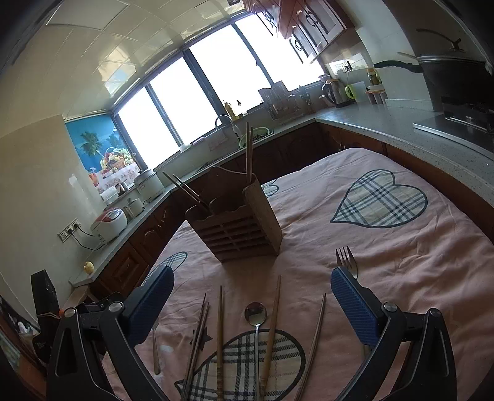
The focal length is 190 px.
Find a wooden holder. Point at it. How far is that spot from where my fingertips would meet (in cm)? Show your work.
Where the fingertips would meet: pixel (252, 263), depth ~ 12.9 cm
Wooden holder: pixel (242, 227), depth ~ 32.0 cm
Ahead = object depth - fingertip depth = 32.0 - 12.9 = 19.1 cm
Right of the fingertips ~ -1.5 cm
Down from the fingertips ~ -0.9 cm
Total distance = sqrt(ahead**2 + right**2 + down**2) = sqrt(19.1**2 + (-1.5)**2 + (-0.9)**2) = 19.2 cm
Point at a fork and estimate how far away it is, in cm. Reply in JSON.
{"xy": [349, 261], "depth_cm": 23.6}
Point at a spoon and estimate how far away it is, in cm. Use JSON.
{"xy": [254, 312], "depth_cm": 23.2}
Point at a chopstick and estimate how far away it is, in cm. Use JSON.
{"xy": [321, 312], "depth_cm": 19.6}
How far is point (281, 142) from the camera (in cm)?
136.7
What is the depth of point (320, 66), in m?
1.563
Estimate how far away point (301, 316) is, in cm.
20.8
